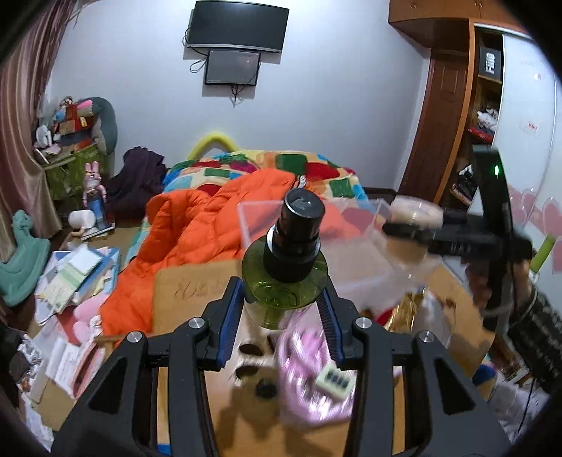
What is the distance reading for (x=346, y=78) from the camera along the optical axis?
1.537 m

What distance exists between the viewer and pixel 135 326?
0.288 meters

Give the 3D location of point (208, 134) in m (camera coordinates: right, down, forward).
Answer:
(-0.579, -0.737, 1.544)

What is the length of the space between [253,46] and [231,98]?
1.521 ft

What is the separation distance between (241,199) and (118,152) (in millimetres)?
1652

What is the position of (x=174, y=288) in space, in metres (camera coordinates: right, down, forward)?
(-0.134, 0.077, 0.240)

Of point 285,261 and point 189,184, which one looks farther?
point 189,184

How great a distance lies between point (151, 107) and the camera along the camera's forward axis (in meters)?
1.245

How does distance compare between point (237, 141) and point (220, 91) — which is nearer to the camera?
point (220, 91)

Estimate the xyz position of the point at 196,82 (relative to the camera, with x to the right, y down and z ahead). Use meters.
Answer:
(-0.642, -1.086, 1.266)

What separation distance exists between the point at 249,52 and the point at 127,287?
1631 mm

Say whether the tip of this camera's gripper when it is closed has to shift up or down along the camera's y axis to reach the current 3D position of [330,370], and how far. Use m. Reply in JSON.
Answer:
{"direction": "down", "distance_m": 0.087}

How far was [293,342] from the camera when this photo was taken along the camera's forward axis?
0.612 feet

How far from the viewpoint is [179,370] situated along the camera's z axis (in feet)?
0.157

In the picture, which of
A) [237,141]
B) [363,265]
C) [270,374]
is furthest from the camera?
[237,141]

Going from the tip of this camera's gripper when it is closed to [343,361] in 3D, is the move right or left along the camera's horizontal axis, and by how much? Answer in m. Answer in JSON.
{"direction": "right", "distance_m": 0.021}

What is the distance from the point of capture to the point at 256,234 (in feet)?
1.030

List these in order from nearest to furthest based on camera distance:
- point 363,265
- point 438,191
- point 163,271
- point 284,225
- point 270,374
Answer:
point 284,225 < point 270,374 < point 163,271 < point 363,265 < point 438,191

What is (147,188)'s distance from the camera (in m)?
0.739

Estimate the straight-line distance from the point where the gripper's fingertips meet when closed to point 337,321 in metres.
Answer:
0.057

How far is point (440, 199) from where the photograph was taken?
1.273 m

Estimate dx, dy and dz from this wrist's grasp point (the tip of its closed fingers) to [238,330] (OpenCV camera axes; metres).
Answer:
(-0.047, 0.078, 0.083)

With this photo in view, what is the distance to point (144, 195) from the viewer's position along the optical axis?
0.732 metres

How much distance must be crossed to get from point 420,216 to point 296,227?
187 mm

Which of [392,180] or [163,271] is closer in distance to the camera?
[163,271]

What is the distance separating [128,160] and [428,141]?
2.594 metres

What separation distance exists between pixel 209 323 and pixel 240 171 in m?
0.875
